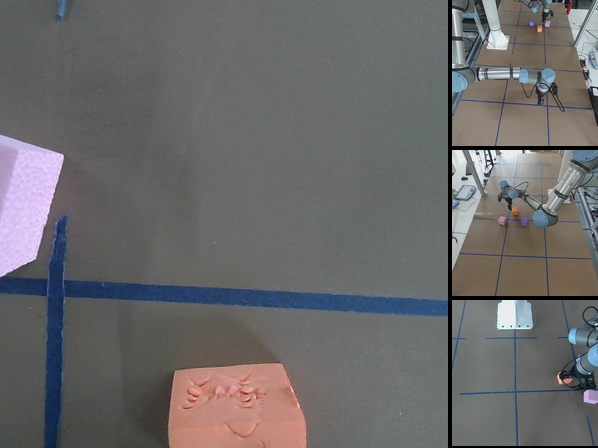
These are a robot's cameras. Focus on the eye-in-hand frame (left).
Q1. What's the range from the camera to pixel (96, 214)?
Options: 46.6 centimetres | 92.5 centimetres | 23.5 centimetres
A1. 23.5 centimetres

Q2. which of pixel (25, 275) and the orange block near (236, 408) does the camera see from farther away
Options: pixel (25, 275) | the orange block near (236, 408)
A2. pixel (25, 275)

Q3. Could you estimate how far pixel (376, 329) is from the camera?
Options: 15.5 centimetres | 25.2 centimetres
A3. 25.2 centimetres

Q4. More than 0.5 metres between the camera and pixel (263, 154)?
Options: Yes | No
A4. No

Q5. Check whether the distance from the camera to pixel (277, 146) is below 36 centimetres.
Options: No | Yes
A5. Yes

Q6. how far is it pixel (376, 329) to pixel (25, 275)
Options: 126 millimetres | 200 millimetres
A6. 200 millimetres

